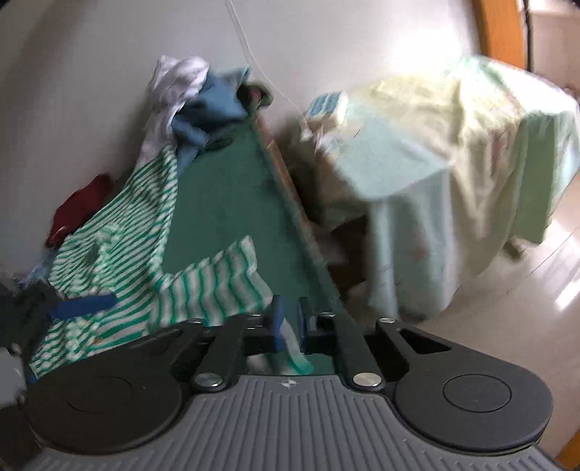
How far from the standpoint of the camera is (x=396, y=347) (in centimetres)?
6.8

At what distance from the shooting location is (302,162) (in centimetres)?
68.6

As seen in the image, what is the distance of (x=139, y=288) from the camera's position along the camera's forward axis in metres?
0.305

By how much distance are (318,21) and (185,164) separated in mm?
547

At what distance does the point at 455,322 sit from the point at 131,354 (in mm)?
952

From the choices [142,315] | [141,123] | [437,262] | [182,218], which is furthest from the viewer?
[141,123]

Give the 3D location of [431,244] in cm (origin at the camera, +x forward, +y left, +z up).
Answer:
(50.4, -29.1, -1.4)

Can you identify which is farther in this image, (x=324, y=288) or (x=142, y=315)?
(x=142, y=315)

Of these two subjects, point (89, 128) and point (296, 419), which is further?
point (89, 128)

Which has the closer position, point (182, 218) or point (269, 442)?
point (269, 442)

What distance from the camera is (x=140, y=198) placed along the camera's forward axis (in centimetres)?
48.5

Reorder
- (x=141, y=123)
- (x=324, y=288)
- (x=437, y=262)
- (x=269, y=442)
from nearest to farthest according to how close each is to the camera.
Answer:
(x=269, y=442)
(x=324, y=288)
(x=437, y=262)
(x=141, y=123)

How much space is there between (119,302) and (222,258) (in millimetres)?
172

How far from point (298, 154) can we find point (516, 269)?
90.7 cm

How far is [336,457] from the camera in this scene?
0.116ft

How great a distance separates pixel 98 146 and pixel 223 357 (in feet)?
2.924

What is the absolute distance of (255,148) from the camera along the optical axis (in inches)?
16.59

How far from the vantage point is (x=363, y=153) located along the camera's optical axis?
509mm

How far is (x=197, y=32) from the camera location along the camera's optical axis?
530 mm

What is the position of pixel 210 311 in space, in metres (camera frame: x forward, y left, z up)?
(0.236, 0.075, -0.068)

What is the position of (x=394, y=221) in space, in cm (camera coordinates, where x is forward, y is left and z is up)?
(45.4, -18.3, 2.9)

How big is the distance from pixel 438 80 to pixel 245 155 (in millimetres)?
633

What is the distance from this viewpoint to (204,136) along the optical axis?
477mm
